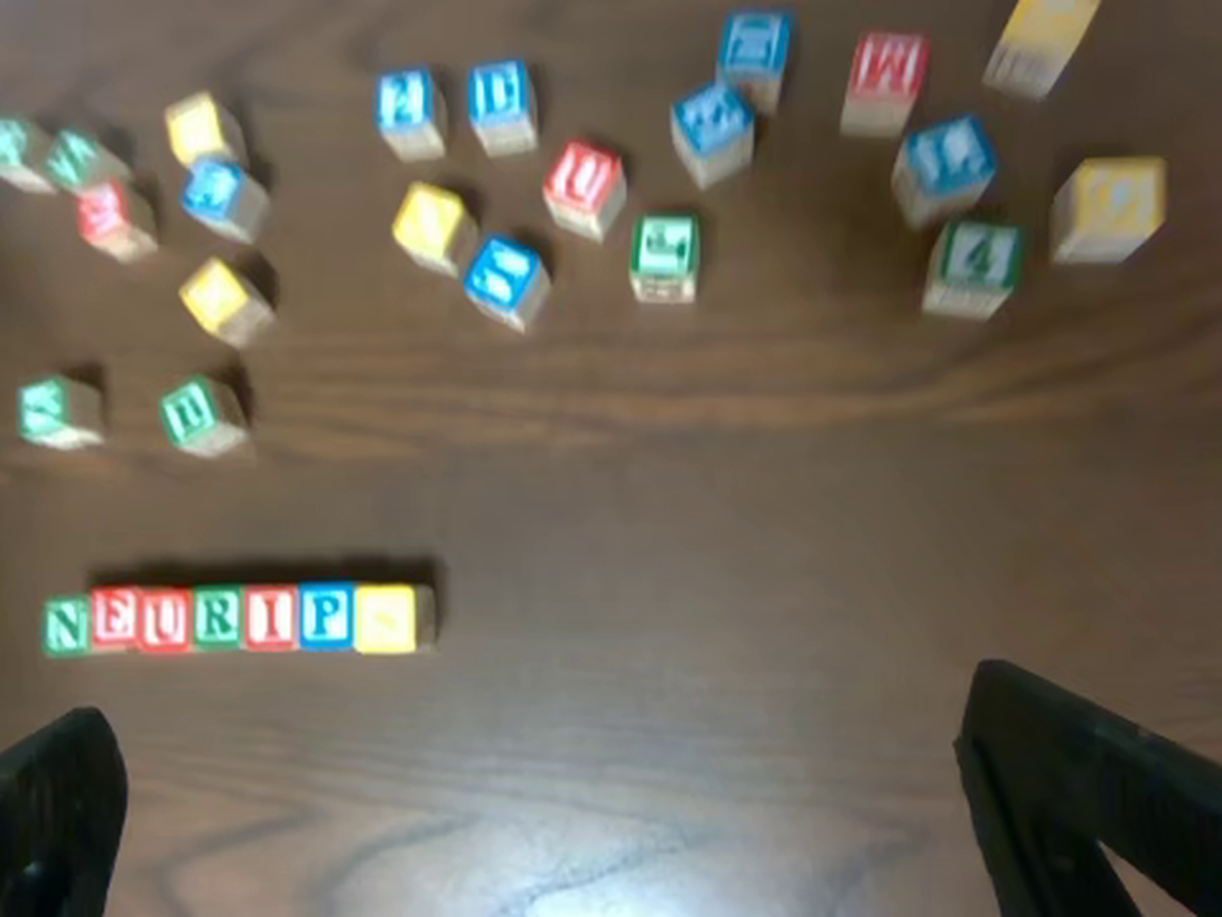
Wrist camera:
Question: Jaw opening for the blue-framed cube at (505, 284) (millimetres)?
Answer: 39 mm

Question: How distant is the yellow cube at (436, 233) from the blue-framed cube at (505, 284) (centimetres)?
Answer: 4.8 cm

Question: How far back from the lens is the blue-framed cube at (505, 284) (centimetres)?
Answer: 40.3 cm

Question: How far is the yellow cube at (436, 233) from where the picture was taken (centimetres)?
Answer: 41.9 cm

